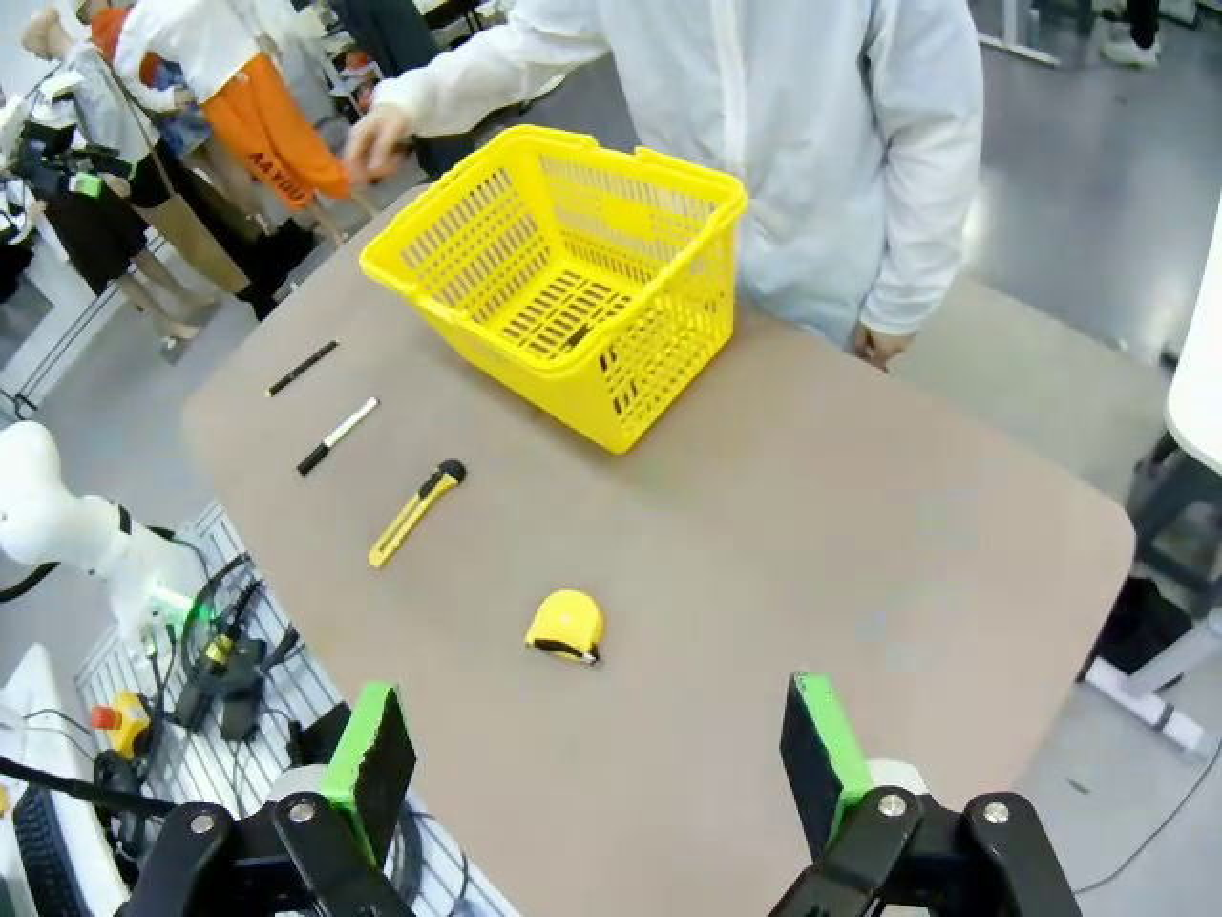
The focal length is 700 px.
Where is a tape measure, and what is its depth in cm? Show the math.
Pixel: (566, 625)
Endpoints: (537, 613), (602, 634)
Span in pixels = √((602 - 537)² + (634 - 613)²) = 68 px
True span ≈ 6.1 cm
Distance = focal length × true span / span in pixels = 700 × 6.1 / 68 = 62.8 cm
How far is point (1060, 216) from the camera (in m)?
1.83
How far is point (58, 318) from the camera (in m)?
3.15
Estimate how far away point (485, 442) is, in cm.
75.7
